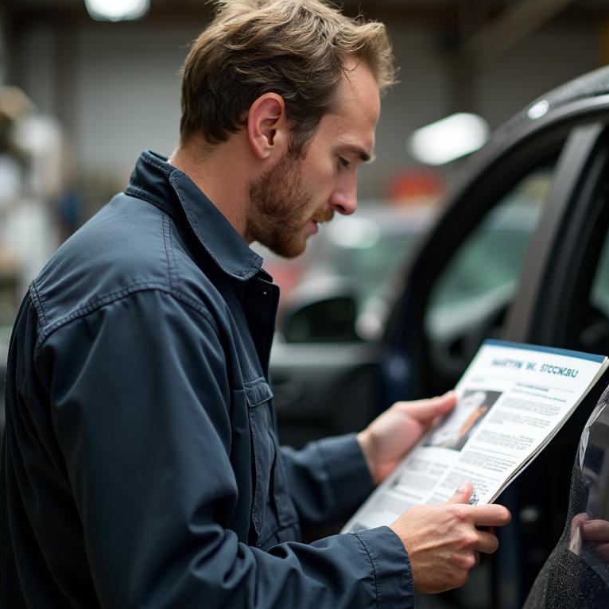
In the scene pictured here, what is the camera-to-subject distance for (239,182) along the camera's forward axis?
1269mm

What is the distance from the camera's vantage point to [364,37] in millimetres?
1337

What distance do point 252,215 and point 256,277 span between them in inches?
3.8

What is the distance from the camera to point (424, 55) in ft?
39.1

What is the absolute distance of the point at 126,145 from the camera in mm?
11468

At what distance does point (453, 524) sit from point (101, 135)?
10.9 m

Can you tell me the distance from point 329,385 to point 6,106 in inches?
191

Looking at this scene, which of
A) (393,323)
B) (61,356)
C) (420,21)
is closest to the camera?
(61,356)

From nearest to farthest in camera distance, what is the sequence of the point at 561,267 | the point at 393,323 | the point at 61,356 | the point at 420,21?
the point at 61,356
the point at 561,267
the point at 393,323
the point at 420,21

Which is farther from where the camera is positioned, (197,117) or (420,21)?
(420,21)

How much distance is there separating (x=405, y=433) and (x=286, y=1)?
2.45 ft

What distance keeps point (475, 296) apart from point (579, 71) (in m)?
9.06

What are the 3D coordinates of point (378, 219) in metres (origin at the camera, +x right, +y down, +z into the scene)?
(0.44, -0.51, 5.39)

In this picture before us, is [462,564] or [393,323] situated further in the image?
[393,323]

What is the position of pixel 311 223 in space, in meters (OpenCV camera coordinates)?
(0.01, -0.12, 1.38)

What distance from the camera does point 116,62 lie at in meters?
11.4

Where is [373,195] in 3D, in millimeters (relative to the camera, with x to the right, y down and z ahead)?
(919, -1457, 11971)

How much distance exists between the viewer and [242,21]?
4.22ft

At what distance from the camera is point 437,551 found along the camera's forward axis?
3.66 ft

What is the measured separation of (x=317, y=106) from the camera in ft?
4.16

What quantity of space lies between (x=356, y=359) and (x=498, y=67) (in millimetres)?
10236

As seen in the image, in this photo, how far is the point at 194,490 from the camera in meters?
0.96

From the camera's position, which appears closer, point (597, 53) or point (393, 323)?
point (393, 323)
